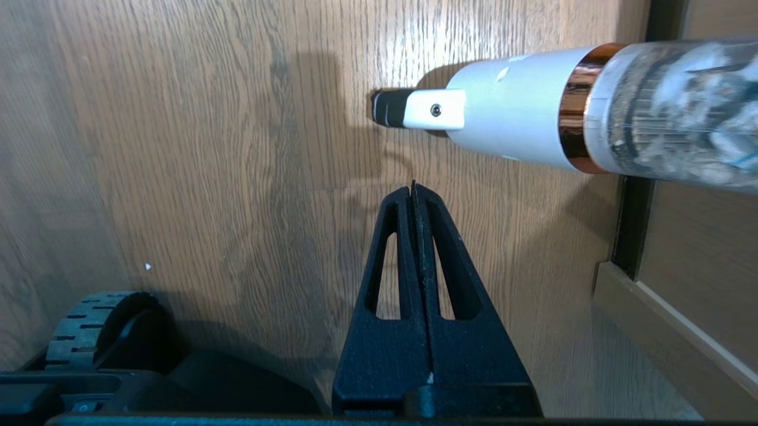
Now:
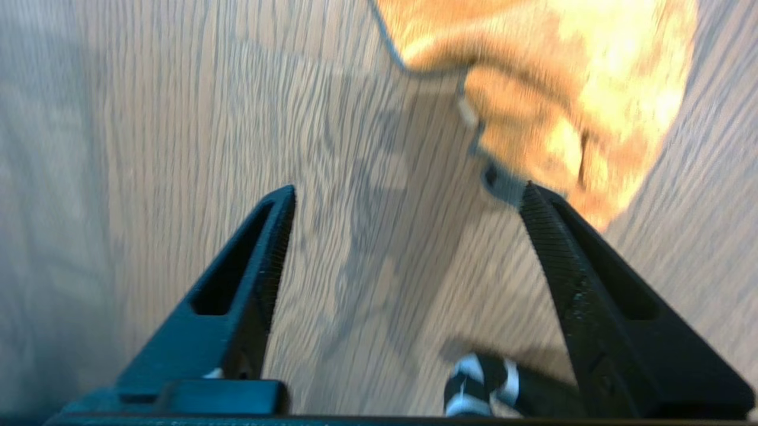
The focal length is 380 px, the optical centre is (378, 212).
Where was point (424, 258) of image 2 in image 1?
[324, 32]
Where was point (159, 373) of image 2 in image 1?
on the gripper
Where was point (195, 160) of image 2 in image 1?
[136, 22]
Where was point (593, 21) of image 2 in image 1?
out of view
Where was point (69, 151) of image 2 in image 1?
[29, 60]
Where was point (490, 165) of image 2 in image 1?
out of view
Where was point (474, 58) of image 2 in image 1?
out of view
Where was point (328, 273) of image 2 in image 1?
[263, 78]
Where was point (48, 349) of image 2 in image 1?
[52, 290]
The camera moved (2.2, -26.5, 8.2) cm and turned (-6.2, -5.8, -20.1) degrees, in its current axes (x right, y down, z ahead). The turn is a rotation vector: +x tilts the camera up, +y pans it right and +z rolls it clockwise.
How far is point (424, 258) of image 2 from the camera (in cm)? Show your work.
Match in image 1: (324, 32)
Lens distortion: small
Without the rotation = (324, 32) rotated by (6.2, 5.8, 20.1) degrees = (436, -22)
Shift in y = -22 - 258 = -280 px
Pixels from centre = -22 - 212 = -234 px
Depth = (focal length × move down - pixels from centre × move ahead) / shift = (380 × (-26.5) - (-234) × 8.2) / (-280) = (-10070 - (-1918.8)) / (-280) = -8151.2 / (-280) = 29.1 cm
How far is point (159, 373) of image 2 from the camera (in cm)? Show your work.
Match in image 1: it moves with the camera, so can't triangulate
Estimated depth ≈ 6.3 cm
